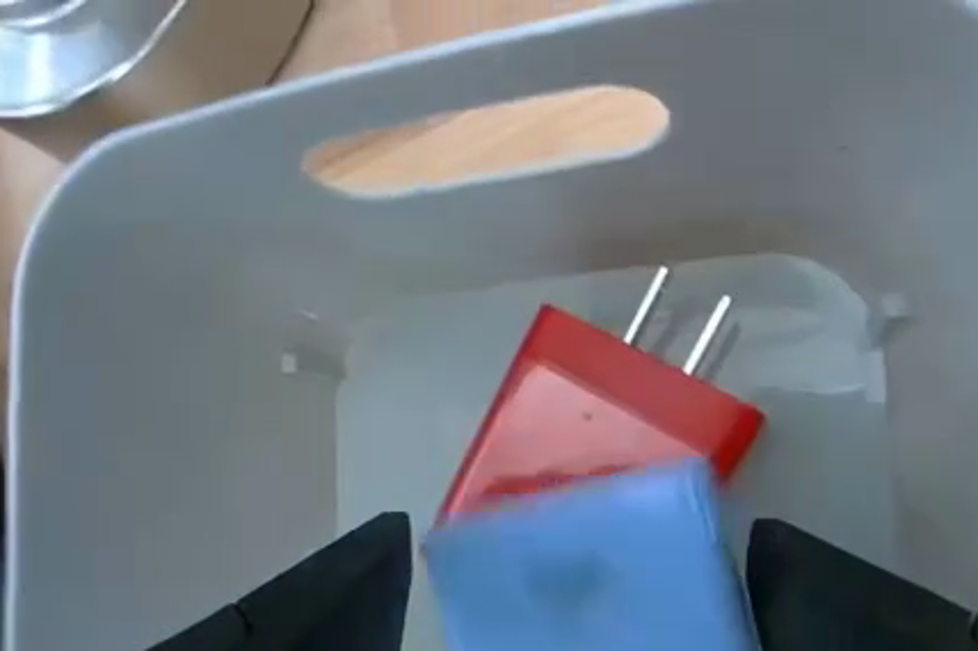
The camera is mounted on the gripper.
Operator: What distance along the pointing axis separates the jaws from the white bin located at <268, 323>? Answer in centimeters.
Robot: 5.8
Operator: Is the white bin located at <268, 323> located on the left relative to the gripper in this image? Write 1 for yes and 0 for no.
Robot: 1
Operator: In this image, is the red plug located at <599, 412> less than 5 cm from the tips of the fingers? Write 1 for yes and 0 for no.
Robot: 1
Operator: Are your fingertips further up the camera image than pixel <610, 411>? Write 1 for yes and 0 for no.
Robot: 0
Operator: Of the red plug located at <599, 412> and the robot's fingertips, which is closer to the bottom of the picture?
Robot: the robot's fingertips
